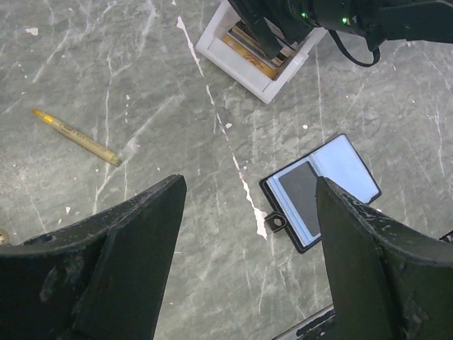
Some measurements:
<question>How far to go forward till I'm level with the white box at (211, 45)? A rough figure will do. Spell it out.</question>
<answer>Twenty-eight centimetres.</answer>
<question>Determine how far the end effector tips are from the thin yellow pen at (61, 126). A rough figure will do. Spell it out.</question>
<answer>Thirty centimetres.</answer>
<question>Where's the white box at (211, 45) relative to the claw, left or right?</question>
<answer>Left.</answer>
